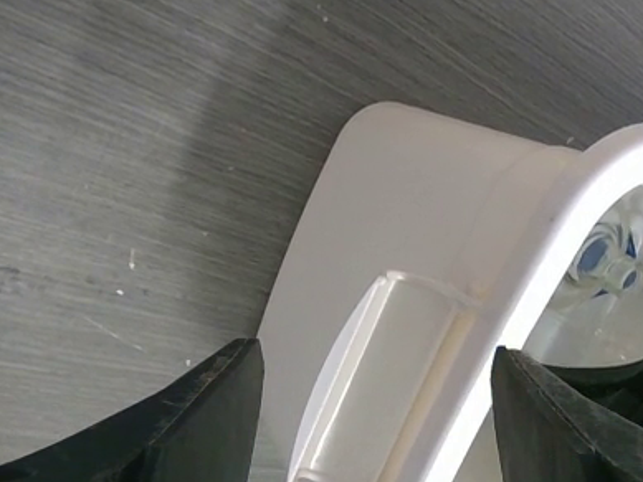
### At what distance from the camera does the point at 614,418 appear (cm)? Round it. Answer in JSON.
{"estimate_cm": 9}

### How far from the camera would you say the point at 519,198 is (cm)? Round it. Answer in JSON.
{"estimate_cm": 21}

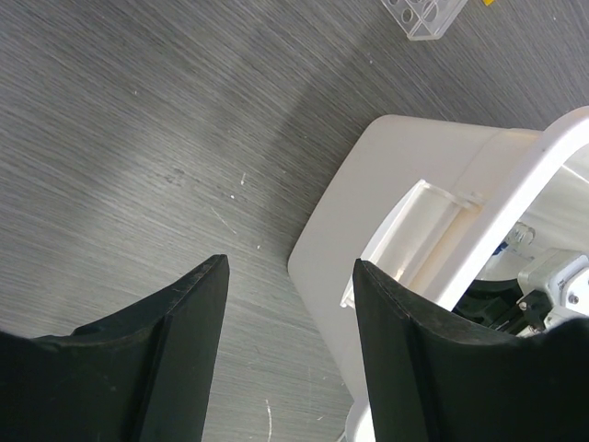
### At what distance from the camera does the point at 425,221 appear (cm)? Round it. Answer in JSON.
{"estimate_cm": 20}

### How far from the camera would you say the point at 553,164 is (cm)? Round it. Answer in JSON.
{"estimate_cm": 16}

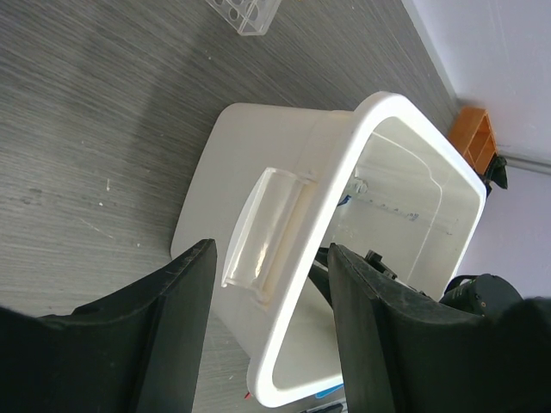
### At what distance from the camera does the point at 137,84 appear (cm)? Round it. Answer in JSON.
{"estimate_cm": 27}

### How far from the camera would you say the point at 465,300 is (cm)? Round it. Answer in JSON.
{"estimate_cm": 31}

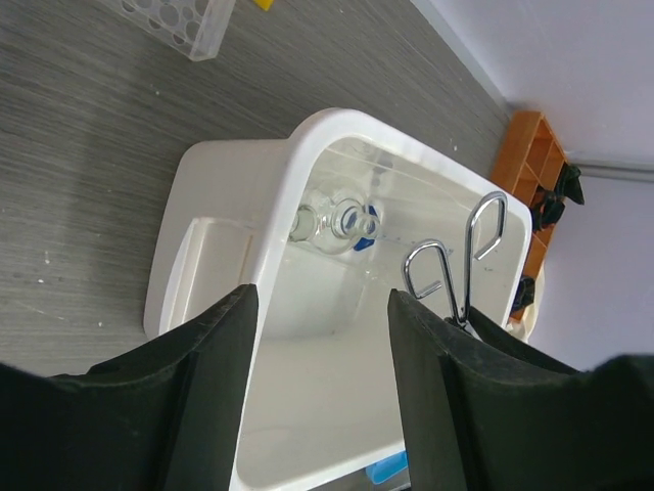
### At what distance from the camera does the point at 79,275 appear (cm)? Round it. Answer in JSON.
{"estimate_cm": 30}

### How far from the camera would you say the point at 105,207 is (cm)? Round it. Answer in JSON.
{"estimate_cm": 30}

